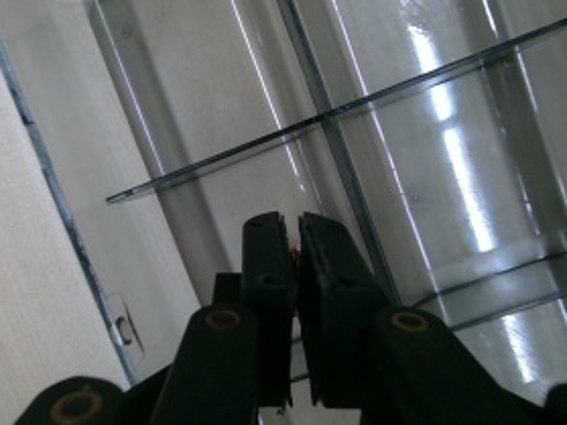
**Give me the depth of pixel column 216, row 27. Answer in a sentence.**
The camera is separated from pixel column 216, row 27 by 12.7 cm.

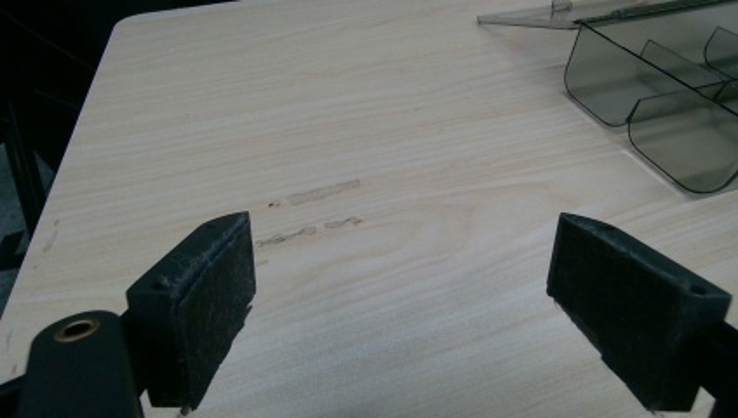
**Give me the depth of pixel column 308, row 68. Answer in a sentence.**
The camera is separated from pixel column 308, row 68 by 30.3 cm.

